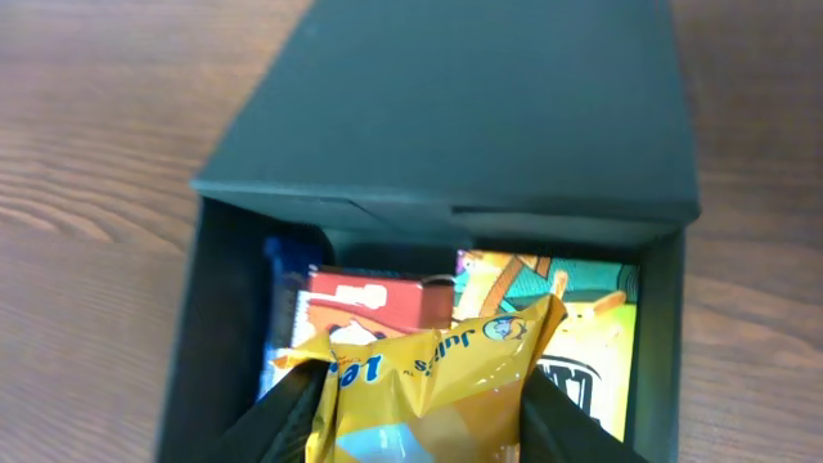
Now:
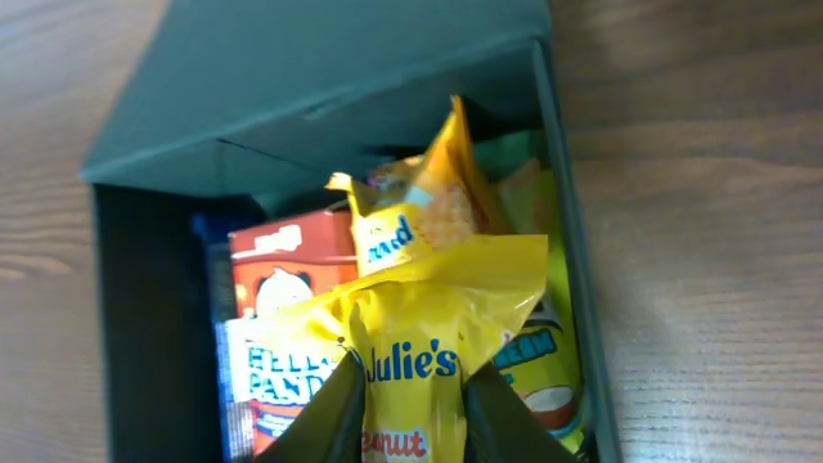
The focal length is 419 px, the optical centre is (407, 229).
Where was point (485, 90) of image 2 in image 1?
[608, 234]
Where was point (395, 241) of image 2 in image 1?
hidden
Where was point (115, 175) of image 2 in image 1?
[227, 196]
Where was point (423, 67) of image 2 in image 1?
[571, 209]
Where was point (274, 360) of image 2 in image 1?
hidden
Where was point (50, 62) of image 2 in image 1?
[143, 33]
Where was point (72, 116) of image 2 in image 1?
[151, 91]
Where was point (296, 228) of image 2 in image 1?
[383, 290]
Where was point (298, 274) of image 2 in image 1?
[374, 333]
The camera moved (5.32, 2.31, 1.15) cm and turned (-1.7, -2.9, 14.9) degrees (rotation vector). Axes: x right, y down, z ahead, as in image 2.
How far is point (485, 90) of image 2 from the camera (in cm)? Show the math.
Same point in image 1: (608, 234)
Lens distortion: small
Corrected for the turn = (608, 234) rotated by (1.7, 2.9, -14.9) degrees = (628, 166)
Shift in x = 628 - 485 = 143 px
Pixels from centre = 628 - 407 = 221 px
Depth = (focal length × move right - pixels from centre × move ahead) / shift = (419 × 5.32 - 221 × 1.15) / 143 = (2229.08 - 254.15) / 143 = 1974.93 / 143 = 13.8 cm
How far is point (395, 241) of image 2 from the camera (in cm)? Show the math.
Same point in image 1: hidden, so can't triangulate
Depth by eye ≈ 13.9 cm
